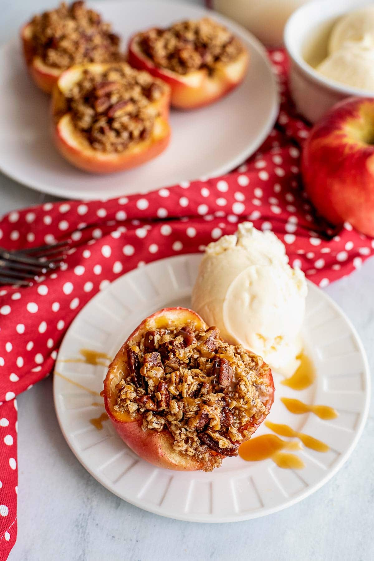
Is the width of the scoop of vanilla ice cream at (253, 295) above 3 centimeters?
Yep
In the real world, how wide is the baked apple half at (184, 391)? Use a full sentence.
The baked apple half at (184, 391) has a width of 7.0 centimeters.
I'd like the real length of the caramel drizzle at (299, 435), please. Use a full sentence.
Taking its longest dimension, the caramel drizzle at (299, 435) measures about 3.2 centimeters.
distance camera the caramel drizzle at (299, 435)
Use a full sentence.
The range from the camera to the caramel drizzle at (299, 435) is 37.5 centimeters.
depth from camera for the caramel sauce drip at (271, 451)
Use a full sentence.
The camera sees the caramel sauce drip at (271, 451) at a depth of 37.0 centimeters.
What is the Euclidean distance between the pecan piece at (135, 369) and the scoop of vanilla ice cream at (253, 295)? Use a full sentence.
Between the pecan piece at (135, 369) and the scoop of vanilla ice cream at (253, 295), the distance is 7.2 centimeters.
